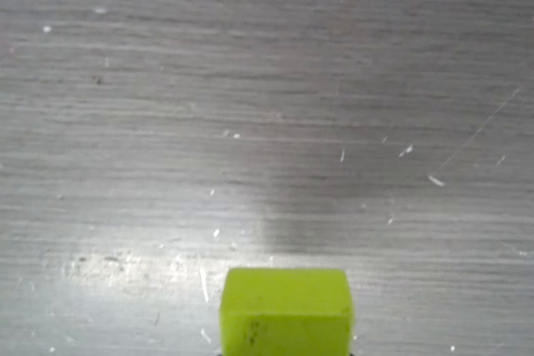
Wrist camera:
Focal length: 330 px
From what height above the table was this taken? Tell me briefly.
The camera is at 4.9 inches.
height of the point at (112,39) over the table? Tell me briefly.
It's 0.0 inches up.
